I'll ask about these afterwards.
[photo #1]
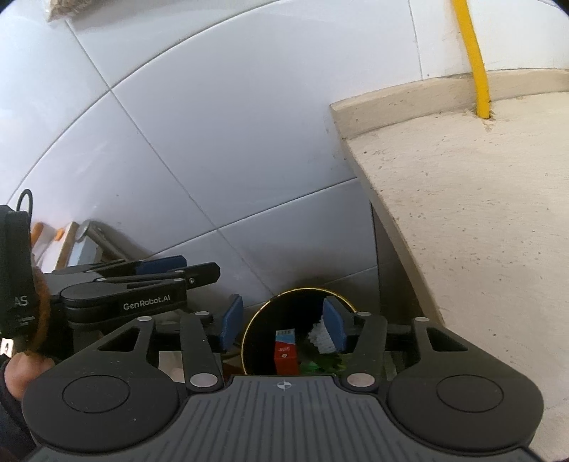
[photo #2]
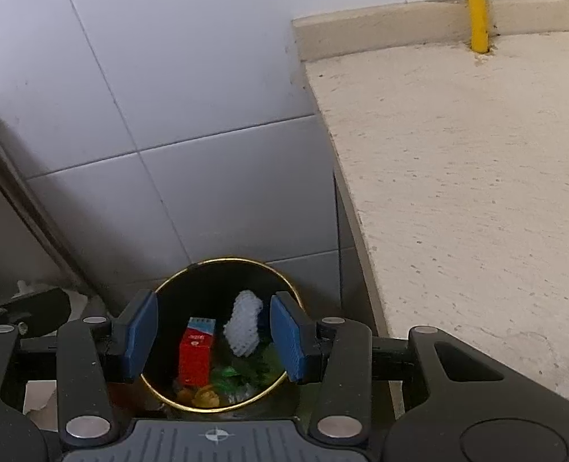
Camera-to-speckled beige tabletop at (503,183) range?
About 26.6 centimeters
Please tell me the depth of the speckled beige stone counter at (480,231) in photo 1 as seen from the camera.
About 16.3 centimeters
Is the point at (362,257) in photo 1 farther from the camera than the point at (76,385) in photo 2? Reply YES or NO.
YES
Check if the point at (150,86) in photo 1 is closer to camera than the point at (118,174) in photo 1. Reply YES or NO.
YES
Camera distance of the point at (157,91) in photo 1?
About 22.1 centimeters
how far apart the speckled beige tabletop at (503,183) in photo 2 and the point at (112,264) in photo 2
About 56.3 centimeters
